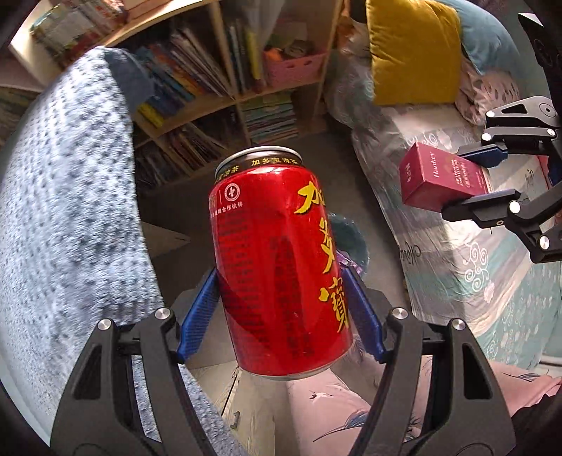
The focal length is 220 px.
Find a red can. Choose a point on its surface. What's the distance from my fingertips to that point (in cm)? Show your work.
Where the fingertips would meet: at (281, 275), depth ≈ 13.1 cm
Red can: at (281, 292), depth ≈ 7.9 cm
Ahead = object depth - fingertip depth = 7.9 - 13.1 = -5.2 cm
Right of the fingertips ≈ 0.0 cm
Down from the fingertips ≈ -0.7 cm
Total distance = sqrt(ahead^2 + right^2 + down^2) = sqrt((-5.2)^2 + 0.0^2 + (-0.7)^2) = 5.2 cm
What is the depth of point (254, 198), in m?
0.09
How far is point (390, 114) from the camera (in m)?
0.52
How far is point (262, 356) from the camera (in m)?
0.07
